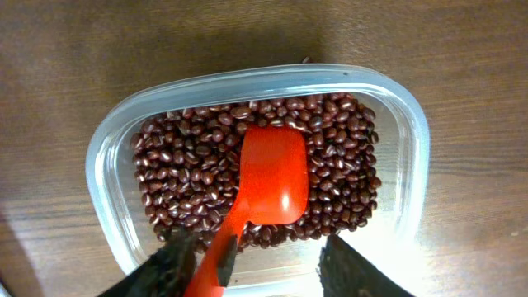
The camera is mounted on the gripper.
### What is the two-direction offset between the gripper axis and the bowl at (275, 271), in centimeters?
Move the gripper 1.2 centimeters to the right and 12.9 centimeters down.

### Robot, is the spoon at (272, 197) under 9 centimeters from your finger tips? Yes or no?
yes

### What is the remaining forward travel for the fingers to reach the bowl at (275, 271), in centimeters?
I'd say 10.1 centimeters.

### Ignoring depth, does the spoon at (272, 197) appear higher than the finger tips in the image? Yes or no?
Yes.

